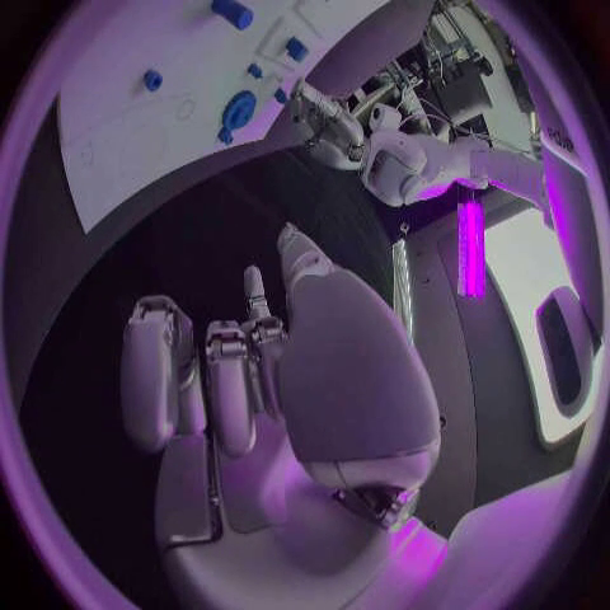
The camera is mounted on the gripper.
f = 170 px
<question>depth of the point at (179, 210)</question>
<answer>26.9 centimetres</answer>
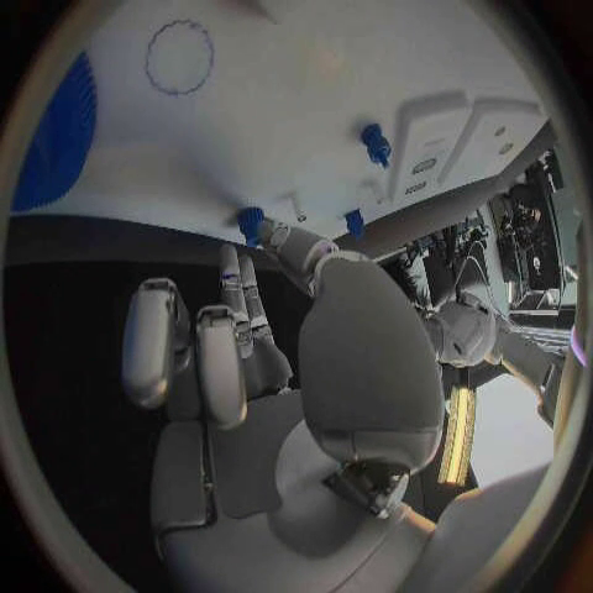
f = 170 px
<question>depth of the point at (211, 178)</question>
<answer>8.1 centimetres</answer>
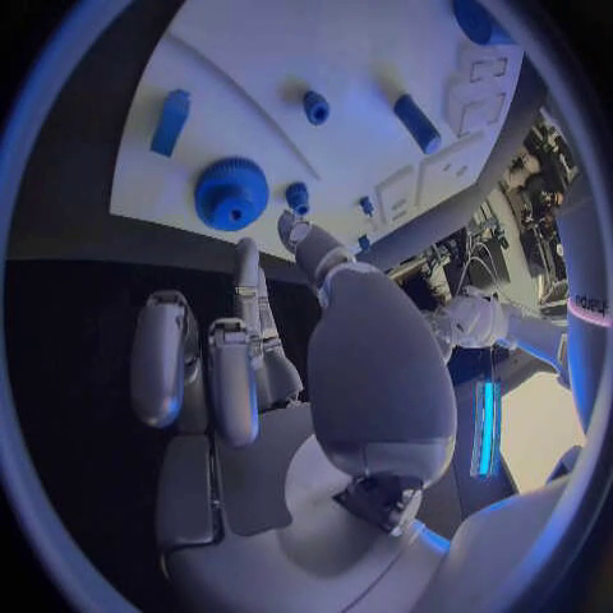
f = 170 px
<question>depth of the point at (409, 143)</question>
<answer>12.6 centimetres</answer>
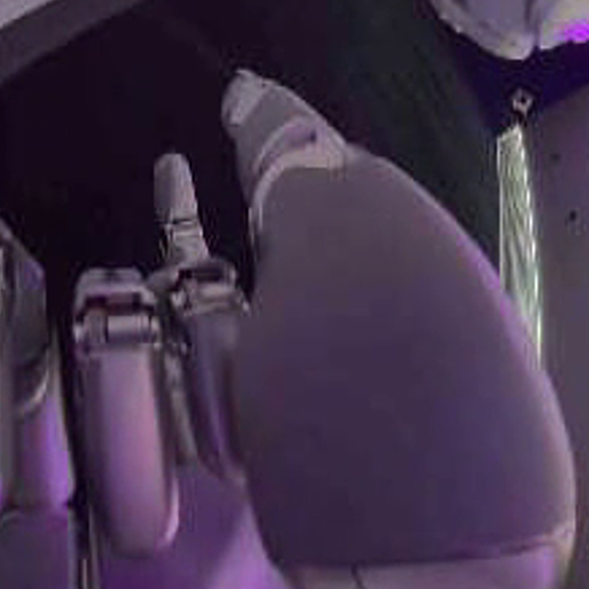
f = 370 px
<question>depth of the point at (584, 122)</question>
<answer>185.8 centimetres</answer>
